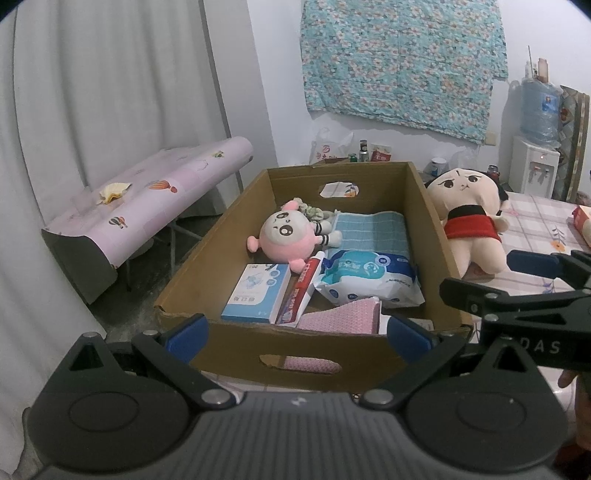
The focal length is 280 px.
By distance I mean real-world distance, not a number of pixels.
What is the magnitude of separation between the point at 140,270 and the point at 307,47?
68.87 inches

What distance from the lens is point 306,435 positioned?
45mm

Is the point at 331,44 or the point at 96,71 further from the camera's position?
the point at 331,44

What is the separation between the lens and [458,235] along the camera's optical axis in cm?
34.0

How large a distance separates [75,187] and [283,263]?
39.08 inches

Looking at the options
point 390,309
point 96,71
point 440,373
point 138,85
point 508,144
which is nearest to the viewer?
point 440,373

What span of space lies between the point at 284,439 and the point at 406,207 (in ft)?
1.592

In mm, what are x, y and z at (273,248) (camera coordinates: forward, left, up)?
(413, 36, 4)

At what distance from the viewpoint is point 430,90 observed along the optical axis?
1.381m

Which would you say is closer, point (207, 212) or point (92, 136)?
point (92, 136)

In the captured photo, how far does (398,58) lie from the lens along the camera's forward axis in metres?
1.333

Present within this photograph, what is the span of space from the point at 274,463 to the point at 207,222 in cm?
160.1

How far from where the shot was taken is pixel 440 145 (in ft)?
5.153

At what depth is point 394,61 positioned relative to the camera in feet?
4.448

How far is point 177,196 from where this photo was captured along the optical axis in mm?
751

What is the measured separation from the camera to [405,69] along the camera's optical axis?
1364 mm

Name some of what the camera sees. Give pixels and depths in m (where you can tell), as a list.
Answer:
- cardboard box (236, 353)
- red-and-white tube (305, 286): 0.361 m
- round pink plush toy (287, 237): 0.407 m
- flat blue-and-white carton (256, 293): 0.372 m
- pink knobbly-textured cloth (340, 318)
- rounded lilac bench (147, 198): 0.664 m

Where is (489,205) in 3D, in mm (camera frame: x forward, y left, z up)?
(348, -304, 72)
